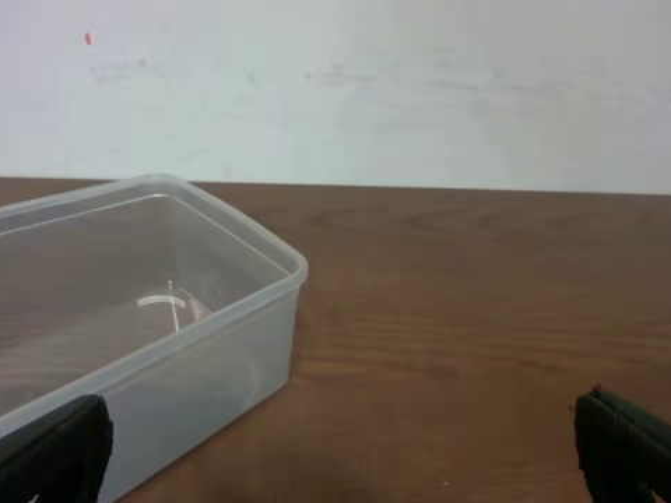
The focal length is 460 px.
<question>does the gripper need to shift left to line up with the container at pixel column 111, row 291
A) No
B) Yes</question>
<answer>B) Yes</answer>
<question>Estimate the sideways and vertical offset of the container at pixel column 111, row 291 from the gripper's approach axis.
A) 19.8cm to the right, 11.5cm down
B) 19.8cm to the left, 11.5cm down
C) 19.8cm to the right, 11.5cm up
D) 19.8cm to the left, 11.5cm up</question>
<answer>B) 19.8cm to the left, 11.5cm down</answer>
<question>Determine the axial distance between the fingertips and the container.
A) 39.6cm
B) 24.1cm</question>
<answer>B) 24.1cm</answer>
